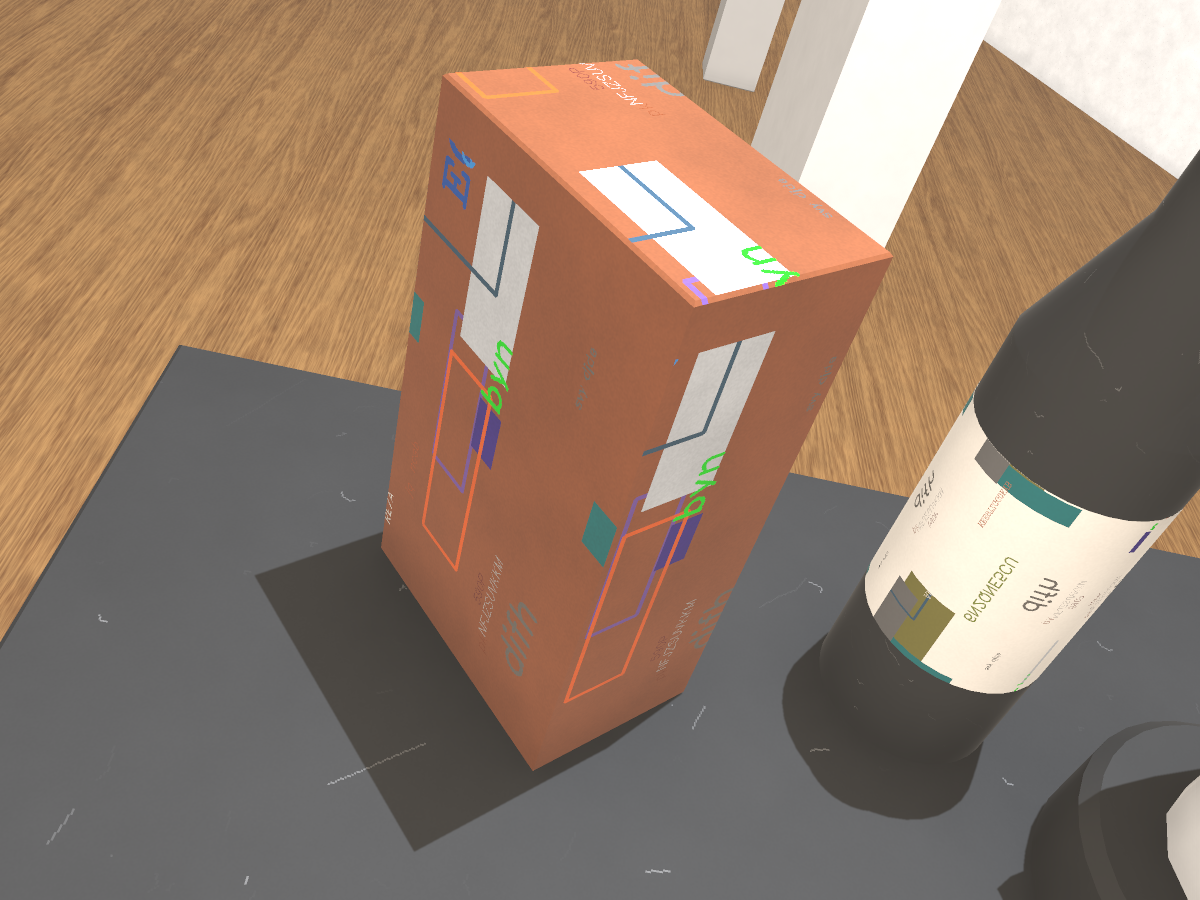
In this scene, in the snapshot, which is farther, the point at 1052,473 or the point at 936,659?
the point at 936,659

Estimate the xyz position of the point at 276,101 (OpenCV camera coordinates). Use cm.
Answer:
(-74.1, -79.8, 240.4)

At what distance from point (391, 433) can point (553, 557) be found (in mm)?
151

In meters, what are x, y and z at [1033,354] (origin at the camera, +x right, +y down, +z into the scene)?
(0.106, -0.023, 0.258)

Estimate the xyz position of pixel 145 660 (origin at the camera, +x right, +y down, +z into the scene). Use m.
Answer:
(-0.130, 0.060, 0.300)

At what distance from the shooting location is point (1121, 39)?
3.472m

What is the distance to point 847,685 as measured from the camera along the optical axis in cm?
33.6

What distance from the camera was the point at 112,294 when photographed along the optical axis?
178.8 centimetres

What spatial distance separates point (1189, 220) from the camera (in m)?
0.231

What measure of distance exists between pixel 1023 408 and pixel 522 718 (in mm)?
158

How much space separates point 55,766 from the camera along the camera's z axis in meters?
0.272

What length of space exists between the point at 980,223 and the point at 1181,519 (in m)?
1.067

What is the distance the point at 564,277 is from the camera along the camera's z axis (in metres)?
0.223

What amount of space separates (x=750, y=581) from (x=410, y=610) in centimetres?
12.2

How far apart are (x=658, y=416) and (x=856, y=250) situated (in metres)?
0.056

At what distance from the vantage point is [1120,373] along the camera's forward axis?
0.242m

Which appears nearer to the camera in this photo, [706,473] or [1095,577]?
[706,473]

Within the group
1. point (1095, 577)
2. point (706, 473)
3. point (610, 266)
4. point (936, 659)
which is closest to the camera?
point (610, 266)

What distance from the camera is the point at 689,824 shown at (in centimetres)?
30.1

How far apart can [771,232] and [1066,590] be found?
134mm

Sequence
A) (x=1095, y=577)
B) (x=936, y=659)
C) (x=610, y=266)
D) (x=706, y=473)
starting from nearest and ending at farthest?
(x=610, y=266)
(x=706, y=473)
(x=1095, y=577)
(x=936, y=659)

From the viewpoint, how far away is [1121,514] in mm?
258
